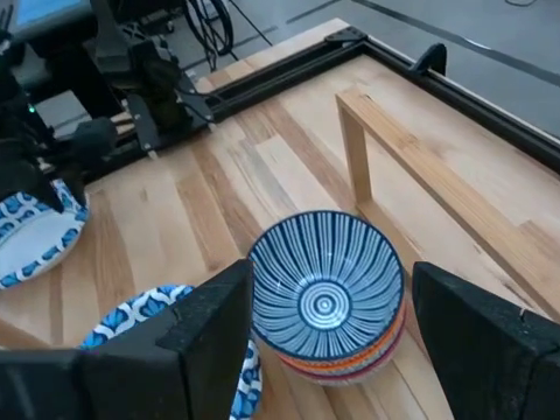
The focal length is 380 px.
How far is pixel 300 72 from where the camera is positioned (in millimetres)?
688

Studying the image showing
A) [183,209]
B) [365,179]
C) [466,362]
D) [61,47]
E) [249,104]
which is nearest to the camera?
[466,362]

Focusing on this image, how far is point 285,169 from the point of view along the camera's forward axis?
0.54 meters

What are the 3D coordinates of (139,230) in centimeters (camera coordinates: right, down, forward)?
(-19.3, 2.8, 53.4)

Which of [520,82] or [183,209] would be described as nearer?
[183,209]

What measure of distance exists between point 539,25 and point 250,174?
2648 mm

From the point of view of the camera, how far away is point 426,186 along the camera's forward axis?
0.24 m

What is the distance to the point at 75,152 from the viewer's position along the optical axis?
1.577 ft

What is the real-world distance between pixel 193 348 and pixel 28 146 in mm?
444

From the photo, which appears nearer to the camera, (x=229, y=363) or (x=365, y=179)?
(x=229, y=363)

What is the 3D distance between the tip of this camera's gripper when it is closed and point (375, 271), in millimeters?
204

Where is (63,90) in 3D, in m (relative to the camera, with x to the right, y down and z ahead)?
(-0.508, -0.281, 0.919)

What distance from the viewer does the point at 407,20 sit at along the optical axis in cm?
271.1

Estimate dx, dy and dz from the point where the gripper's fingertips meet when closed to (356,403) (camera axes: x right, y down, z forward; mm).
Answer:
(48, 145, 208)

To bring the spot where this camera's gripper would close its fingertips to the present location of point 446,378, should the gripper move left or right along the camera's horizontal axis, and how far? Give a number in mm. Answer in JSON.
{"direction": "right", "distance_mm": 21}

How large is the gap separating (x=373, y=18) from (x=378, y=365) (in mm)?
3097

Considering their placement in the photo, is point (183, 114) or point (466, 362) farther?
point (183, 114)

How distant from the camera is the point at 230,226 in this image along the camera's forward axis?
49.3 cm

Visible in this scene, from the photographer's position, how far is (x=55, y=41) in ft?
2.87

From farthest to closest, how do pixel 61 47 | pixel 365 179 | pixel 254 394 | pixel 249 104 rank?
pixel 61 47
pixel 249 104
pixel 365 179
pixel 254 394

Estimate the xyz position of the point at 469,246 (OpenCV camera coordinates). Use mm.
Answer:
(201, 39, 390)

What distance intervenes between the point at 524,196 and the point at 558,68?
2136mm

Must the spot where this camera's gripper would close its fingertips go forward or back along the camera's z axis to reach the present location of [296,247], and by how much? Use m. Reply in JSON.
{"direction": "forward", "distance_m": 0.217}

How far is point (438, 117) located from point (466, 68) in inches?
77.71

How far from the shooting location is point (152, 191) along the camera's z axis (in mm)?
584

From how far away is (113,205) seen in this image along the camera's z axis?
0.59 m

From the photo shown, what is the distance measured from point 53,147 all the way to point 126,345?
0.47m
